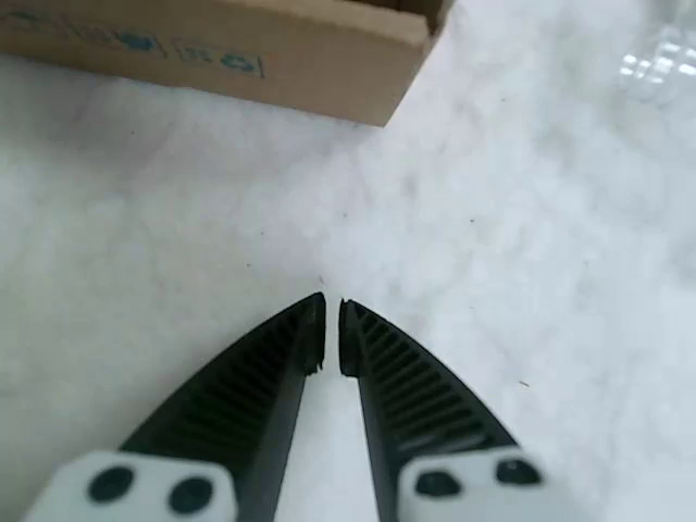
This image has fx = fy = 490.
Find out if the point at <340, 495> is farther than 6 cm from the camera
Yes.
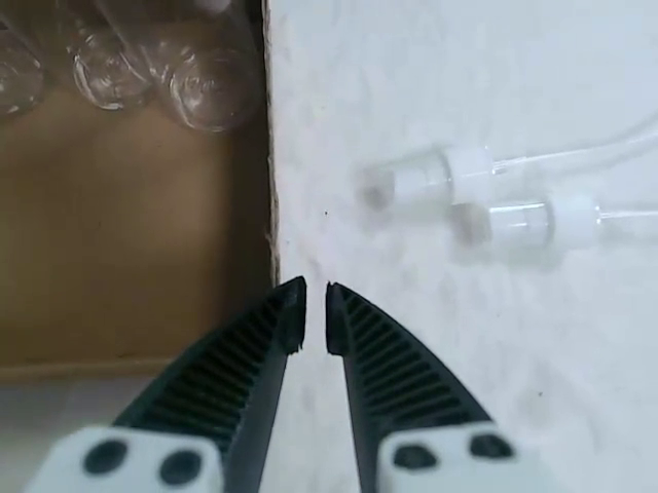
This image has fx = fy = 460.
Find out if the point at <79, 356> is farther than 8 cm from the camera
Yes.
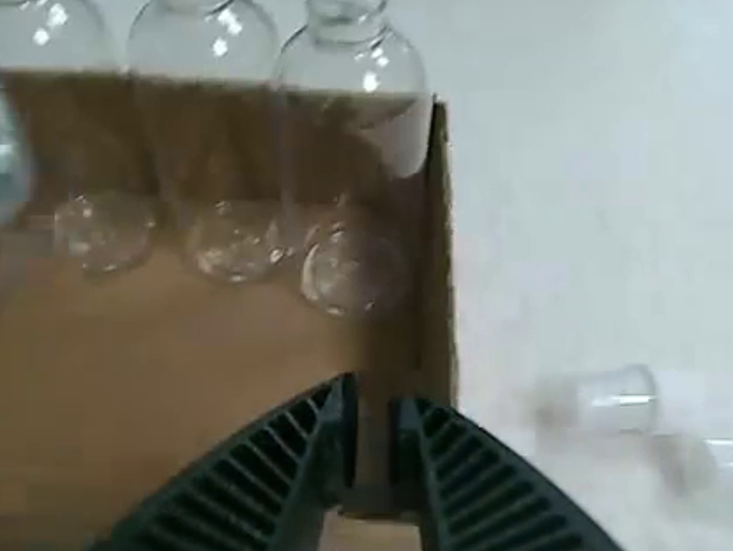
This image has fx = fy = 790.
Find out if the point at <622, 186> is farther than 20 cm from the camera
Yes.
